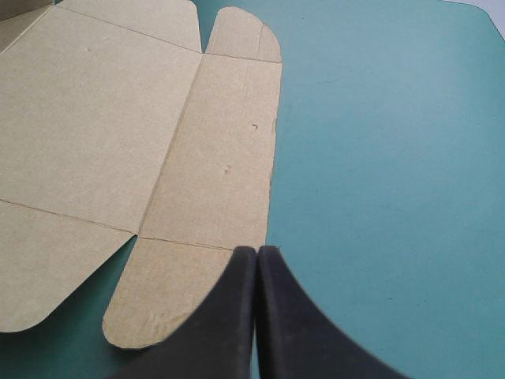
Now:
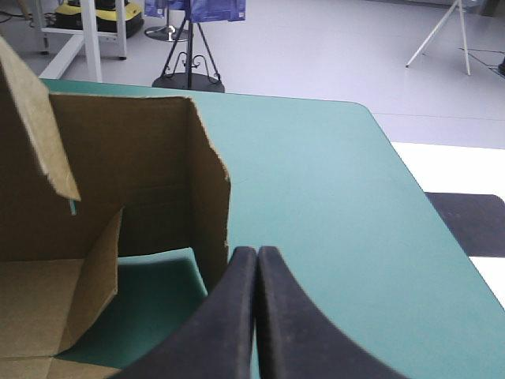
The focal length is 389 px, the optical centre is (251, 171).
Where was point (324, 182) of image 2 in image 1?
[428, 90]
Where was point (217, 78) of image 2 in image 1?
out of view
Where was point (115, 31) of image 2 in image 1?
out of view
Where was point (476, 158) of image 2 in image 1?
out of view
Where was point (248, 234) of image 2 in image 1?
[336, 137]
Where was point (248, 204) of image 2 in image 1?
[337, 106]
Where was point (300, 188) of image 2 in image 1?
[398, 93]
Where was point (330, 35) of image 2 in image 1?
out of view
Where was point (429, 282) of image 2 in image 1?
out of view
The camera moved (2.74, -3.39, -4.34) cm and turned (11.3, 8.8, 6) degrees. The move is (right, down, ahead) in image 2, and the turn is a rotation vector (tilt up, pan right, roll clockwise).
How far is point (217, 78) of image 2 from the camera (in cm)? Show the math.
Same point in image 1: out of view, so can't triangulate
Estimated depth ~ 273.9 cm
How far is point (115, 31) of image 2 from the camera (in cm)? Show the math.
Same point in image 1: out of view, so can't triangulate
Estimated depth ~ 307.8 cm
